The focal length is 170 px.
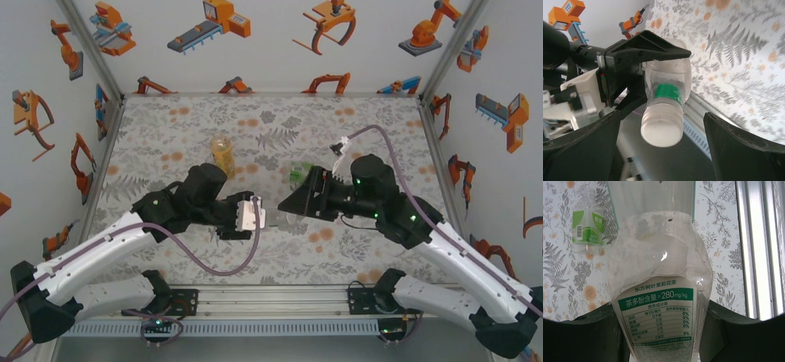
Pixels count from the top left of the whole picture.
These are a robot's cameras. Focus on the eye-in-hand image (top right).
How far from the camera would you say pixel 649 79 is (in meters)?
0.204

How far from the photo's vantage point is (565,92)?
0.158m

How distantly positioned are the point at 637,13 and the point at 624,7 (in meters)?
0.064

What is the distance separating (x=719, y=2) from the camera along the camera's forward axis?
423 millimetres

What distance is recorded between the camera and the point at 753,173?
0.067 m

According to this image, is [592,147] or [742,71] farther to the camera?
[742,71]

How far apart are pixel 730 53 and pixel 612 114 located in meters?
0.355

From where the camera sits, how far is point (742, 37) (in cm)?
37.6

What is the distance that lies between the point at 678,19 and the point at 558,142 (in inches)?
21.66

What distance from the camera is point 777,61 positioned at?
321 millimetres

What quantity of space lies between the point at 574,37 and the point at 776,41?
675 millimetres

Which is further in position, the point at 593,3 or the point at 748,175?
the point at 593,3

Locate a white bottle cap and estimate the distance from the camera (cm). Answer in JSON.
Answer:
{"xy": [661, 131], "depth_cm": 14.7}

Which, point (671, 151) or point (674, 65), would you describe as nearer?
point (674, 65)

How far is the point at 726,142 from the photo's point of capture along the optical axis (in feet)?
0.308

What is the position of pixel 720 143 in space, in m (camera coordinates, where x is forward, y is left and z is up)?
(0.104, -0.036, -0.033)

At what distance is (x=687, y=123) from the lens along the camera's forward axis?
1.714 feet

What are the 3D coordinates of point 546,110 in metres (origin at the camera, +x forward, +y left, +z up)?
(0.148, 0.107, -0.018)
